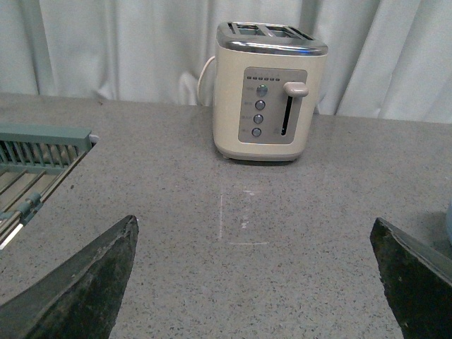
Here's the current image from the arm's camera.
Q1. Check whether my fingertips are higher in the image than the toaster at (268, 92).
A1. No.

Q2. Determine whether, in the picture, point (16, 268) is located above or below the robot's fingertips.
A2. Below.

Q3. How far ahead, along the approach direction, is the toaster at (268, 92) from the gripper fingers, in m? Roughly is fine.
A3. Roughly 0.31 m.

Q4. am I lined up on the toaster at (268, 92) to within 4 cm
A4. No.

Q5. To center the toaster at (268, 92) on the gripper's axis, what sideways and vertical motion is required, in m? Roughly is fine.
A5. Right 0.05 m; down 0.03 m.

